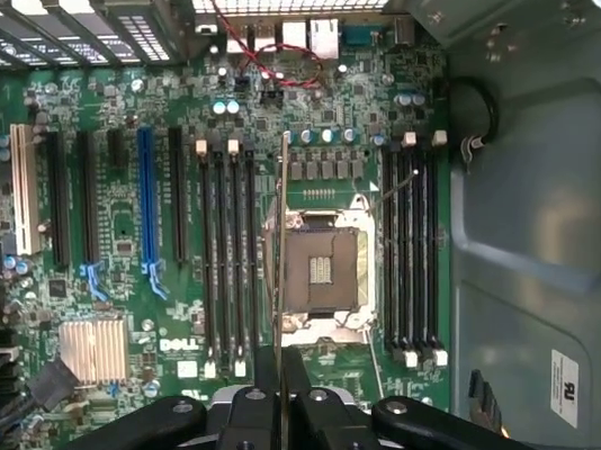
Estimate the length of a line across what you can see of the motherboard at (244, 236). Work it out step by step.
Real size ≈ 30.9 cm
Opposite edges: (3, 264), (448, 213)
Size in the image = √((448 − 3)² + (264 − 213)²) = 448 px
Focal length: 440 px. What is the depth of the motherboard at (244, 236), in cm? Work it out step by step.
Depth = focal length × real size / size in the image = 440 × 30.9 / 448 = 30.3 cm
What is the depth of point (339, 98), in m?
0.30
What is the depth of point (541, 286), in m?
0.21
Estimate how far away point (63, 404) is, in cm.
31.2
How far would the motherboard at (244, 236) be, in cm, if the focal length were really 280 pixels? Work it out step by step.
Depth = focal length × real size / size in the image = 280 × 30.9 / 448 = 19.3 cm
